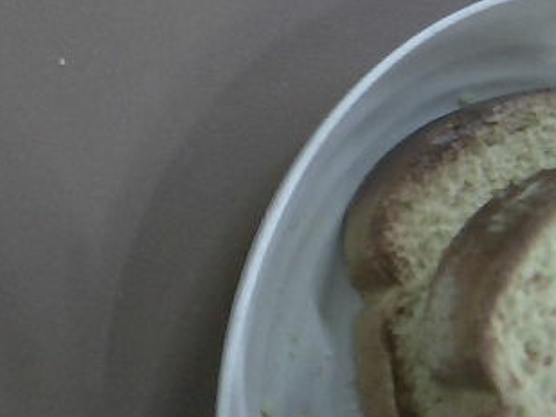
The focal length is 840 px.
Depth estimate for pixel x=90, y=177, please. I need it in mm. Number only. 178
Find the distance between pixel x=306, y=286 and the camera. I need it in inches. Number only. 7.5
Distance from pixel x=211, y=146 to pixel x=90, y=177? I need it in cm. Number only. 2.9
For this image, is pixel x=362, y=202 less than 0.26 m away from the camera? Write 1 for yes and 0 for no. 1
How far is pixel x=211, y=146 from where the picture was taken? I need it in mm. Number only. 190
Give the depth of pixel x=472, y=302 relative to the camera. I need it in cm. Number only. 15.3
